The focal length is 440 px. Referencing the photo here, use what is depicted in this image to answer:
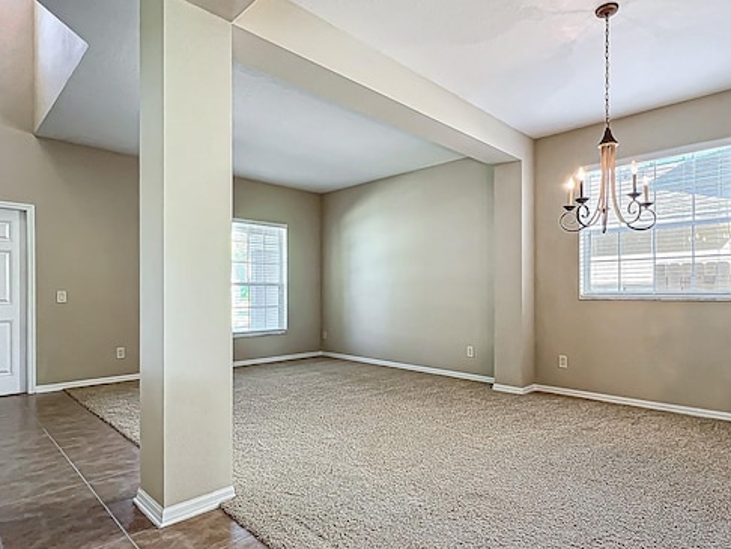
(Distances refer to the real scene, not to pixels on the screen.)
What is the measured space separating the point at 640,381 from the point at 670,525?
7.59ft

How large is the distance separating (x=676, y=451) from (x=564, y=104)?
2883 mm

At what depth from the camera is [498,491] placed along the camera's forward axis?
7.31 ft

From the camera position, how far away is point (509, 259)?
15.2 ft

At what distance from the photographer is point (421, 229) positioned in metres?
5.91

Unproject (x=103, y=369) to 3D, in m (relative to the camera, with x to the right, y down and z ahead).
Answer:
(-2.95, 1.09, 5.20)

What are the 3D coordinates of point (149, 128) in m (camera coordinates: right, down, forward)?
(-0.99, -0.67, 2.19)

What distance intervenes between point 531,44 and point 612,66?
2.42 ft

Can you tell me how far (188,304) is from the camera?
6.90ft

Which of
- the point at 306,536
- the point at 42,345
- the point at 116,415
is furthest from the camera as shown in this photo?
the point at 42,345

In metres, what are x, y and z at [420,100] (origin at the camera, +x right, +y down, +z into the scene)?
(0.43, -1.32, 3.44)

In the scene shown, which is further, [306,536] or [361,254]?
[361,254]

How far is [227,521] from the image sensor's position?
201 centimetres

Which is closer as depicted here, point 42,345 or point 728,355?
point 728,355

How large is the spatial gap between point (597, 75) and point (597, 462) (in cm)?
278

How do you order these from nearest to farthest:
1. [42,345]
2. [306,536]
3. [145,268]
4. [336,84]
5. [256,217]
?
[306,536]
[145,268]
[336,84]
[42,345]
[256,217]

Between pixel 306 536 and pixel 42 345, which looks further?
pixel 42 345

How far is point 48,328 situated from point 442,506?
463 cm

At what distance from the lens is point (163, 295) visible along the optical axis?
6.70ft

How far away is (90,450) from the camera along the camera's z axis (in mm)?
2993

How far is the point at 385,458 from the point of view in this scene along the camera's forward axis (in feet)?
8.97

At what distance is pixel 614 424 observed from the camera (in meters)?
3.32

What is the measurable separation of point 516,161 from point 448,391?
8.22 ft
